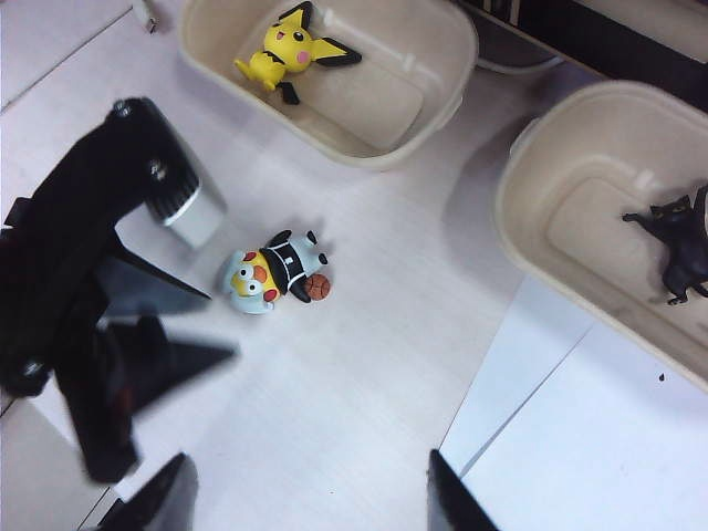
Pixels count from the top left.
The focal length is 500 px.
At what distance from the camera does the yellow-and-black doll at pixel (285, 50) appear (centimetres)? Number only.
33.5

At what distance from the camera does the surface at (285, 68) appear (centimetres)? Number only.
34.3

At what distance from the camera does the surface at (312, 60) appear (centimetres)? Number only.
34.5

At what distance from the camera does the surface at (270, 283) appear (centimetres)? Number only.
28.9

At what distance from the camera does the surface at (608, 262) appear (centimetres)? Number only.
28.1

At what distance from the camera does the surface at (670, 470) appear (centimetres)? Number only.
25.4

